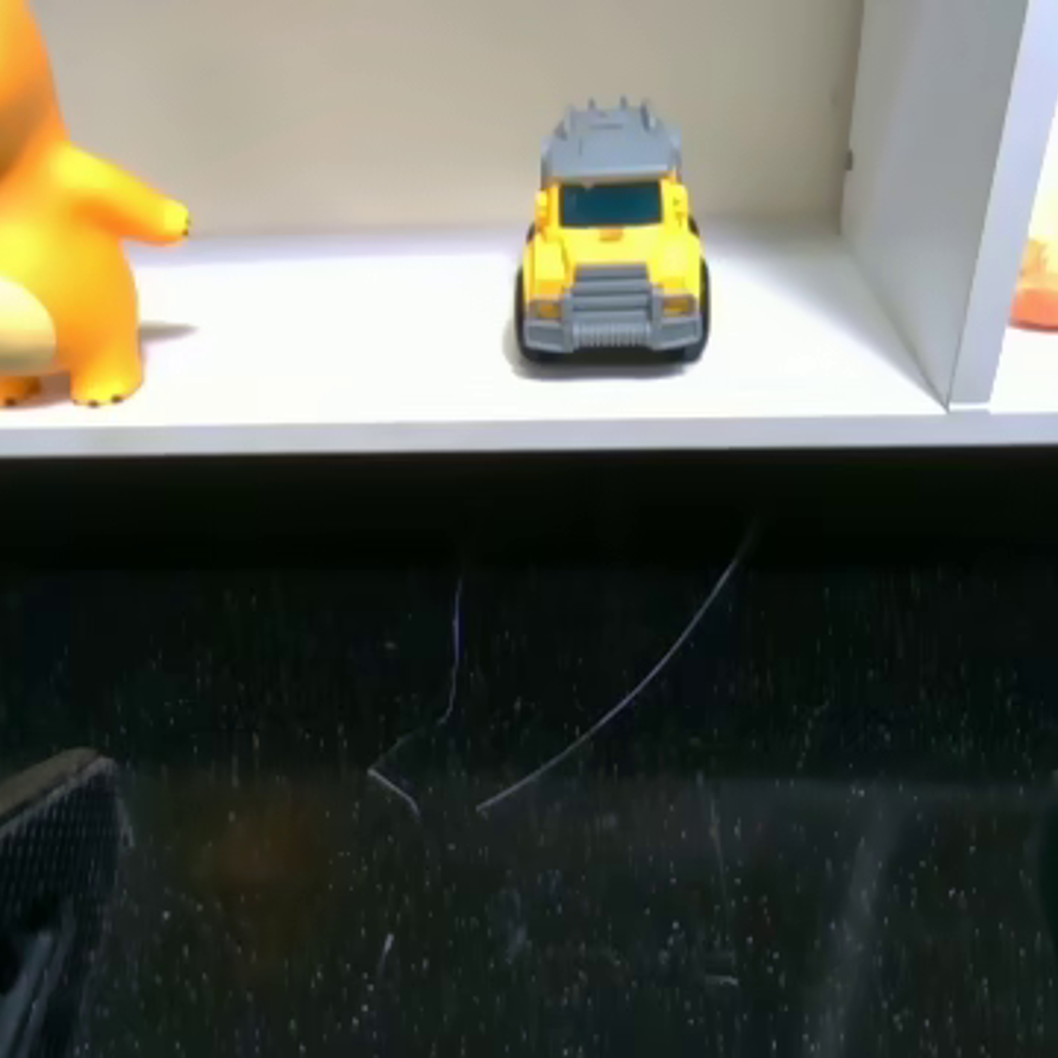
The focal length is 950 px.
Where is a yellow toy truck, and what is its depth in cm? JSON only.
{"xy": [615, 274], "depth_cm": 30.7}
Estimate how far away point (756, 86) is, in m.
0.43
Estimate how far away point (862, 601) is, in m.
0.37
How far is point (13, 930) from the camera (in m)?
0.08
